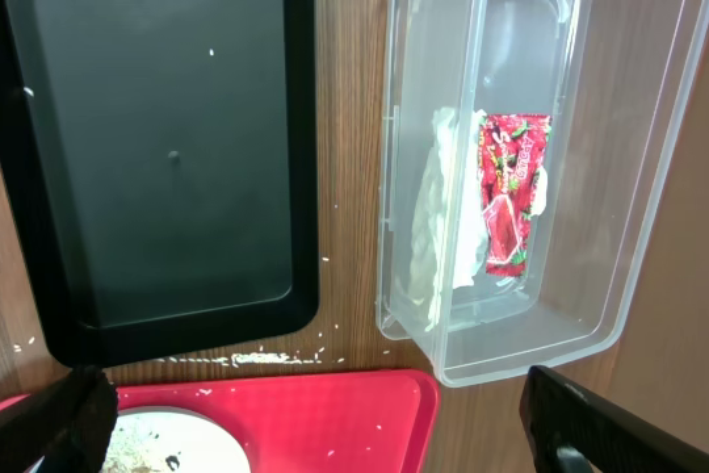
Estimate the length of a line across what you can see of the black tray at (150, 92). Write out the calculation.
Actual span ≈ 20.5 cm
Opposite edges: (5, 183), (315, 177)
Span in pixels = √((315 − 5)² + (183 − 177)²) = 310 px
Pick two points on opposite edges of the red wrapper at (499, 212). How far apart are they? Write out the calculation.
Actual span ≈ 12.9 cm
Opposite edges: (488, 272), (518, 114)
Span in pixels = √((518 − 488)² + (272 − 114)²) = 161 px
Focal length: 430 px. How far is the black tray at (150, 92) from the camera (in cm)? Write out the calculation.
Distance from the camera = focal length × actual span ÷ span in pixels = 430 × 20.5 ÷ 310 = 28.4 cm
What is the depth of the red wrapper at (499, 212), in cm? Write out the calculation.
Distance from the camera = focal length × actual span ÷ span in pixels = 430 × 12.9 ÷ 161 = 34.5 cm
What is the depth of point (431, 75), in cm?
30.5
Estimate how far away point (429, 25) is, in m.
0.310
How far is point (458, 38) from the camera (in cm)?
26.0
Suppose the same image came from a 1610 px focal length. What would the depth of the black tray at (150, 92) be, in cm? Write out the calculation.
Distance from the camera = focal length × actual span ÷ span in pixels = 1610 × 20.5 ÷ 310 = 106.5 cm
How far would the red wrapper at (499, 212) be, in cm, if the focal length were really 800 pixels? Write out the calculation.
Distance from the camera = focal length × actual span ÷ span in pixels = 800 × 12.9 ÷ 161 = 64.1 cm
